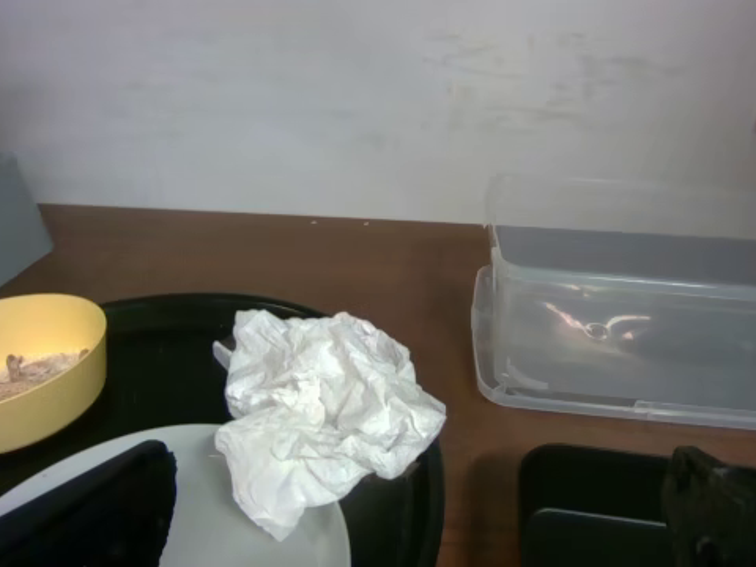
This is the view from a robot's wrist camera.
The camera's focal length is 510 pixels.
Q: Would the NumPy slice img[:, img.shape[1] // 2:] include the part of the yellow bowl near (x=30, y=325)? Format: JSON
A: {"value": "no"}
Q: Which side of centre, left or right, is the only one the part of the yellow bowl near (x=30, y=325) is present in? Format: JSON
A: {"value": "left"}
